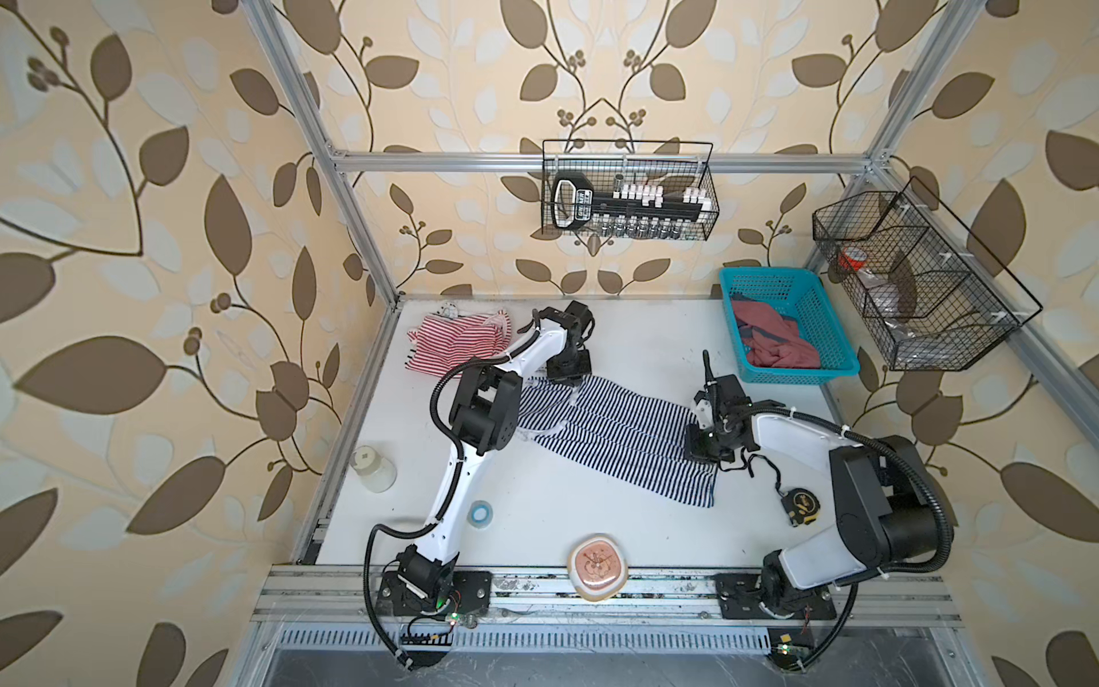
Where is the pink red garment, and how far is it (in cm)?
(764, 350), 105.8 cm
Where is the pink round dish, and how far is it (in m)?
(598, 568), 0.761 m
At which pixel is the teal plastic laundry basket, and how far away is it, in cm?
(788, 329), 113.3 cm
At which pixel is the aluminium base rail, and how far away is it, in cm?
(659, 612), 74.6 cm
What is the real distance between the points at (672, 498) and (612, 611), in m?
0.237
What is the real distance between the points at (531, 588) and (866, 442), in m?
0.596
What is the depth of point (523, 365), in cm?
67.1
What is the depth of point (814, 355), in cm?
105.1
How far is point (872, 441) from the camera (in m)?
0.505
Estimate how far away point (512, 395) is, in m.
0.629
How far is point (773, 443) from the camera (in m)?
0.634
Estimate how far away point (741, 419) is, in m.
0.678
